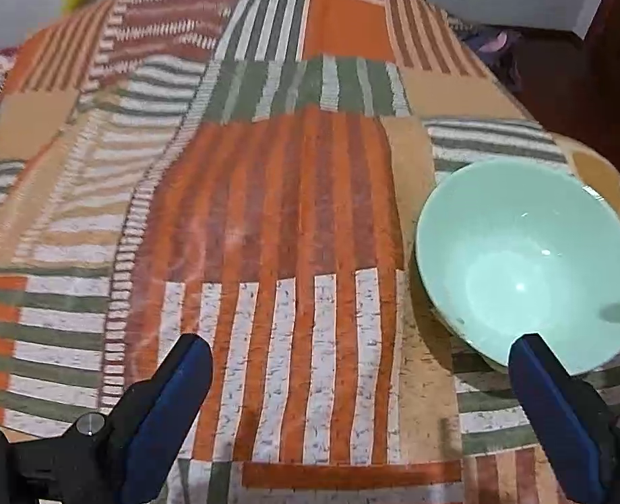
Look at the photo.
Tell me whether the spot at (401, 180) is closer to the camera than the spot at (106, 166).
yep
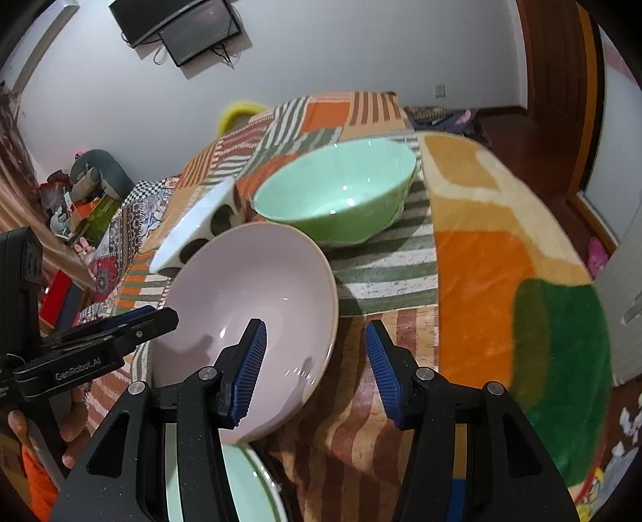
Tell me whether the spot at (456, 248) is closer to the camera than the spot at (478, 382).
nope
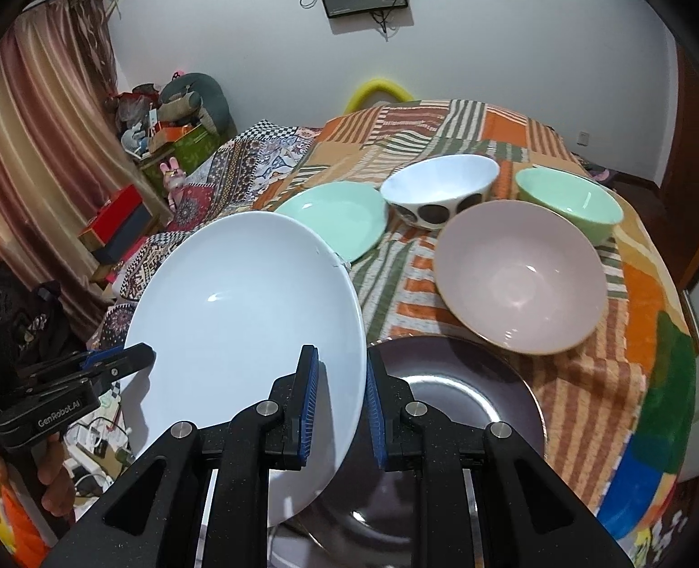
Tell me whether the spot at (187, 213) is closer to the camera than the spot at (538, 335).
nope
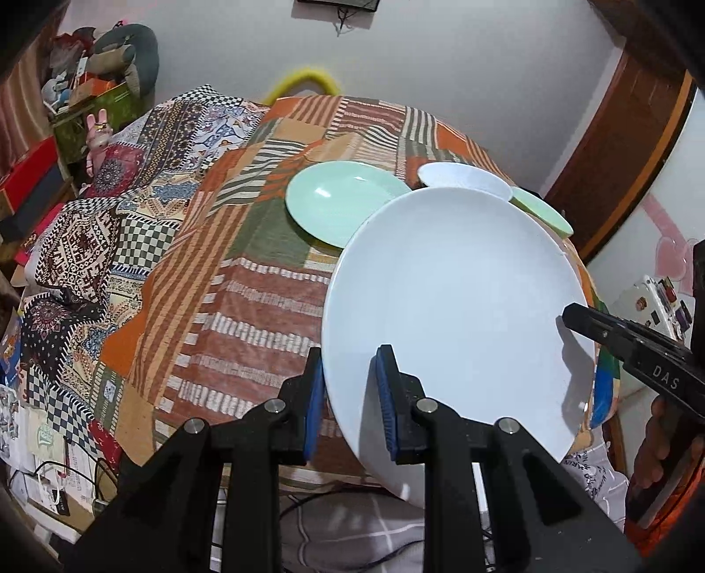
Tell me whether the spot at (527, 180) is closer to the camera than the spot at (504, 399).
nope
